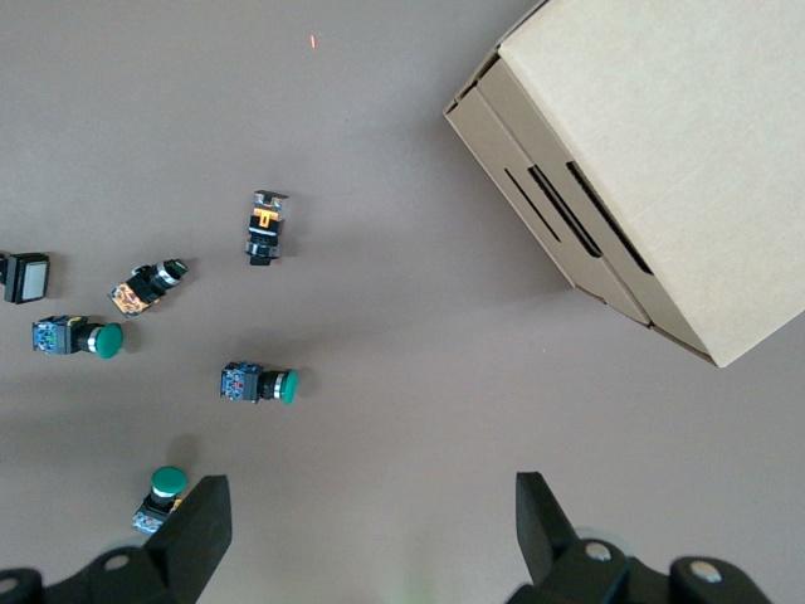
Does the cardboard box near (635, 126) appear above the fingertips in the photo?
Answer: Yes.
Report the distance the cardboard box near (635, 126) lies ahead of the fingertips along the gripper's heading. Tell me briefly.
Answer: 124 millimeters more.
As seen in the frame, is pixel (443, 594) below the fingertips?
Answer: Yes.
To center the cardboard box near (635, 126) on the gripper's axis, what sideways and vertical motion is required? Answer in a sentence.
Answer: You'd move 141 millimeters to the right and 146 millimeters up.
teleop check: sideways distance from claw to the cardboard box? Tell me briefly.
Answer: About 141 millimeters to the right, I think.
